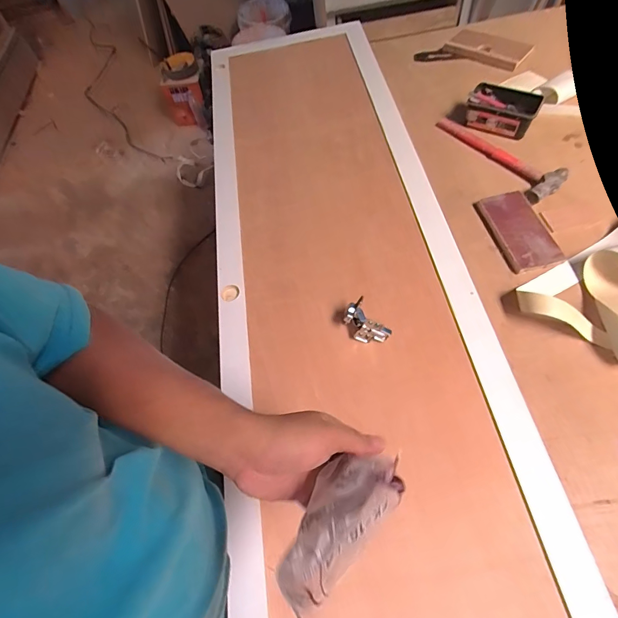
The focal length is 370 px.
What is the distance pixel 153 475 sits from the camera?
301mm

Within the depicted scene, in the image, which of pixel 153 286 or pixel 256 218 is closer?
pixel 256 218

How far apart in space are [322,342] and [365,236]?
23.0cm

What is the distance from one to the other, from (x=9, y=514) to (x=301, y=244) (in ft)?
2.033

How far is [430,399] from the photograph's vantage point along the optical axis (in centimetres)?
54.7

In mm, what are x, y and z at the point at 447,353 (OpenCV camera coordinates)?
(219, 70, 583)

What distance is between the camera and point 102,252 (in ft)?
6.097

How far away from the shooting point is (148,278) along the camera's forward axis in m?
1.780

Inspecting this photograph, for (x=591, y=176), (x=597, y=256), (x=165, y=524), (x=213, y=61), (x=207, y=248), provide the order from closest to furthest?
(x=165, y=524) < (x=597, y=256) < (x=591, y=176) < (x=213, y=61) < (x=207, y=248)

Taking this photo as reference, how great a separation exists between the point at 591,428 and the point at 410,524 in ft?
0.972

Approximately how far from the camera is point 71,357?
0.312 metres

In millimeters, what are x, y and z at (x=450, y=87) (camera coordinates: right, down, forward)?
(349, -546, 907)

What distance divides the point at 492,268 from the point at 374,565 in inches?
20.02

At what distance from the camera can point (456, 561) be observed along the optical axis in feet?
1.508

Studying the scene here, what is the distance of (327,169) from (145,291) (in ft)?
4.175

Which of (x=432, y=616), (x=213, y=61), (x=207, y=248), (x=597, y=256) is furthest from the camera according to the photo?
(x=207, y=248)

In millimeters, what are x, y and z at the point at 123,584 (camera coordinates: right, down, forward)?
(-113, 168, 224)

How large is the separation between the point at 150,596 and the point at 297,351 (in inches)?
15.38

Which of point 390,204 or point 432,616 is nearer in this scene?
point 432,616

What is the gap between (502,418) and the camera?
538 millimetres

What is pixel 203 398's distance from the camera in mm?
314

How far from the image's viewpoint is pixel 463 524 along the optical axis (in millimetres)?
476

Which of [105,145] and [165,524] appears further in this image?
[105,145]
